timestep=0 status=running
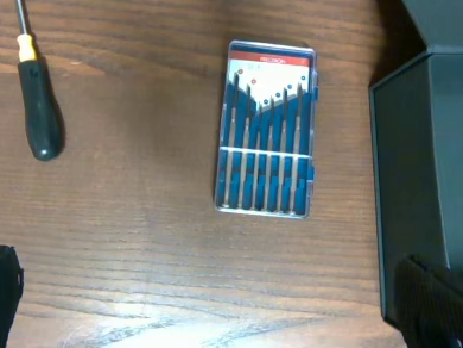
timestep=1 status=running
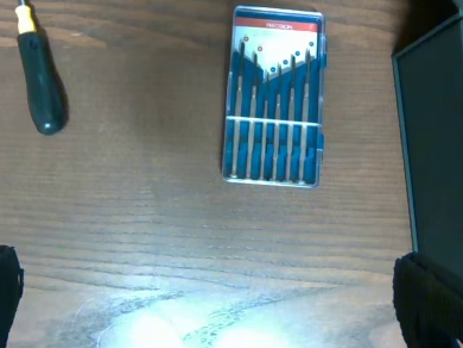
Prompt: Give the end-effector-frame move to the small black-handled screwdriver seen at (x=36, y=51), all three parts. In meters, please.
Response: Travel 0.126 m left, 0.003 m up and 0.204 m forward.

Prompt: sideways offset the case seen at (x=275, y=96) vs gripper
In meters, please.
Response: 0.049 m right, approximately.

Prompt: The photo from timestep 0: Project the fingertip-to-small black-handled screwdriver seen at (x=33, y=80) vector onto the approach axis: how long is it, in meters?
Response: About 0.201 m, forward only.

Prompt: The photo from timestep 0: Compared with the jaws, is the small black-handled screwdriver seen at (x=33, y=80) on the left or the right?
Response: Left, I think.

